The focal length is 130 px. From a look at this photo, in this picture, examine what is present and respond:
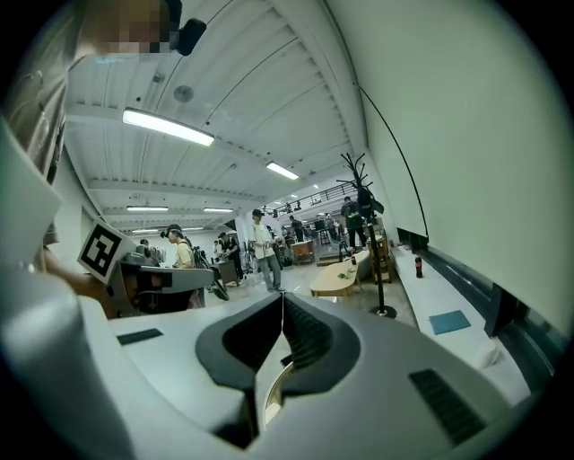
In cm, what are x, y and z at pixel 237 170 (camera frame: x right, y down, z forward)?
(-117.2, -140.5, 306.8)

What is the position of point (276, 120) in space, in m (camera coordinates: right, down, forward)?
(-0.142, -1.739, 1.875)

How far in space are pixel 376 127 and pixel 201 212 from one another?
18.453 feet

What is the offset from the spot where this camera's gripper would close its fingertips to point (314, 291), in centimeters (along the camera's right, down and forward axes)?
(31.8, 63.0, 126.2)

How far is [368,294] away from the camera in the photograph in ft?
5.314

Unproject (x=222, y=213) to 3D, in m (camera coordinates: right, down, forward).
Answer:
(-2.437, -0.570, 5.017)

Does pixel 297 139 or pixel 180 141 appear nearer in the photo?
pixel 180 141

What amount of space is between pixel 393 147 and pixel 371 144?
1.241 m

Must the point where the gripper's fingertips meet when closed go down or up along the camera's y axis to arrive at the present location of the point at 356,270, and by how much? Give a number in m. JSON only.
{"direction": "down", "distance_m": 0.464}

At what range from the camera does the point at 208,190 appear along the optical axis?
360.6 centimetres

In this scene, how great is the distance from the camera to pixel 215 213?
196.66 inches

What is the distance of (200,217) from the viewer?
16.258 ft

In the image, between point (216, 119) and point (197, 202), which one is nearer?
point (216, 119)

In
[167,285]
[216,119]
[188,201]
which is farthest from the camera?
[188,201]

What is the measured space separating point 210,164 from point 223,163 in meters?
0.291

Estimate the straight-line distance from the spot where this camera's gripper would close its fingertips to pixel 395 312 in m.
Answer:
1.696

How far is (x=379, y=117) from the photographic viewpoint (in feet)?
3.400

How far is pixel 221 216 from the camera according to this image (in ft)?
16.566

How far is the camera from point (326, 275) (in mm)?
1656

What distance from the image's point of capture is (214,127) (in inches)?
65.56

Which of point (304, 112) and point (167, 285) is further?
point (304, 112)

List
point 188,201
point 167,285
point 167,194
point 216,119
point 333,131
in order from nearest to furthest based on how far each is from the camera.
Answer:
1. point 167,285
2. point 216,119
3. point 333,131
4. point 167,194
5. point 188,201

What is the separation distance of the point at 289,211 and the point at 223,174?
250.9cm

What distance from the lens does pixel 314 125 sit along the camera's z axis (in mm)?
2105

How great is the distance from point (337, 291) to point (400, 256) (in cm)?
126.5

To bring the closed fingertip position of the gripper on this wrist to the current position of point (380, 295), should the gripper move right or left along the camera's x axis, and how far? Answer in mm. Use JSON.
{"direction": "right", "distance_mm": 978}

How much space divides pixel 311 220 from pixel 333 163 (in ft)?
6.637
